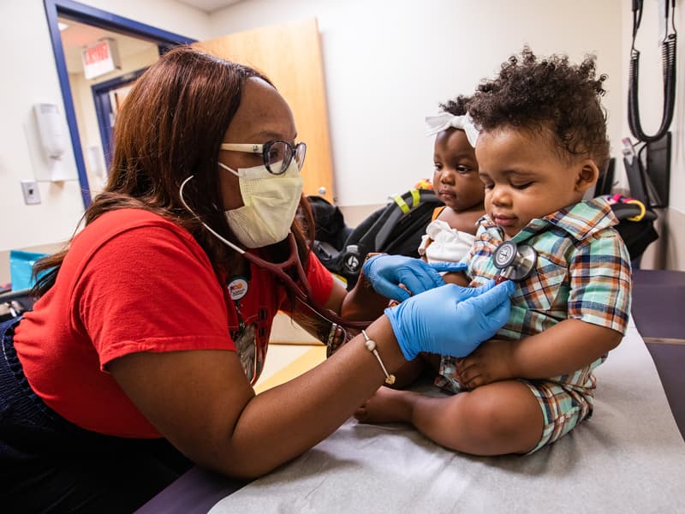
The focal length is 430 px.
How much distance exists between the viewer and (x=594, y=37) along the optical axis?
281 centimetres

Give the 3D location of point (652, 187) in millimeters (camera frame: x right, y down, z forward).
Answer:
(1446, -326, 2006)

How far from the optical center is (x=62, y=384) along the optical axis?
2.48 feet

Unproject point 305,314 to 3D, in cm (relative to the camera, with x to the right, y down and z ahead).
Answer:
(-10, 15, 112)

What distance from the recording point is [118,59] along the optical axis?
4.54m

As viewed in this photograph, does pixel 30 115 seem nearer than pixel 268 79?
No

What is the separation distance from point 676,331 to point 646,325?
70mm

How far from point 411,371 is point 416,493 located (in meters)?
0.40

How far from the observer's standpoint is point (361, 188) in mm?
3738

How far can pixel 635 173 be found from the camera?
2061mm

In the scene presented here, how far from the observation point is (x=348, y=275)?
223cm

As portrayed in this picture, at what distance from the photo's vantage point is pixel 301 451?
0.69 metres

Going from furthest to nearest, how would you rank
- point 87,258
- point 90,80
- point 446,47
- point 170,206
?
point 90,80 → point 446,47 → point 170,206 → point 87,258

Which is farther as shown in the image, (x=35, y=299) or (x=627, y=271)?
(x=35, y=299)

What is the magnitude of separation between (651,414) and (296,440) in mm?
664

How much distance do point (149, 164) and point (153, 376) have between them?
419mm

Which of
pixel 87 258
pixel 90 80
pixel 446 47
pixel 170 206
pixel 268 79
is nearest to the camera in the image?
pixel 87 258

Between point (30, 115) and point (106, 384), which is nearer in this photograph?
point (106, 384)

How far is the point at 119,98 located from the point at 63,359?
5.23 m

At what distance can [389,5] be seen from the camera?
3.37 meters

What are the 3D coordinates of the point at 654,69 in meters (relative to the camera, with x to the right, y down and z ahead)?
(1.42, -0.85, 1.96)

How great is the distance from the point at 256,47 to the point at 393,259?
3.36 meters

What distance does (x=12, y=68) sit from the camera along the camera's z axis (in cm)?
256
